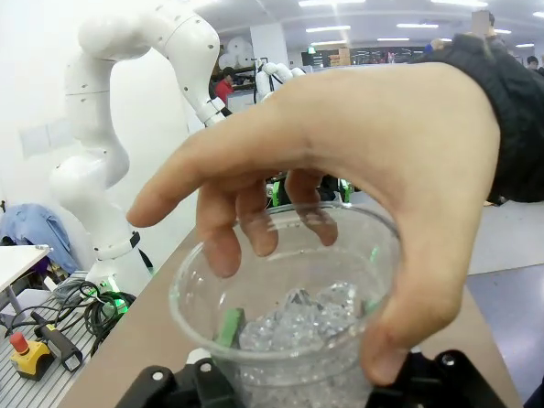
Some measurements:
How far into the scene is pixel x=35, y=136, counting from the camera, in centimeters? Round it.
Pixel x=35, y=136 sits about 182 centimeters away.
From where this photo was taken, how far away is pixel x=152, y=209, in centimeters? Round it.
Somewhere near 14 centimeters.
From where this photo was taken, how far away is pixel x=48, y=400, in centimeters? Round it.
It's 45 centimeters away.
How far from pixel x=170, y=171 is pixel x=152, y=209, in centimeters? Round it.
They're about 2 centimeters apart.
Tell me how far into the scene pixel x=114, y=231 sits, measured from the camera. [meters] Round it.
That's 0.71 meters.
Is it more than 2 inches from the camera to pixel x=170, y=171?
yes
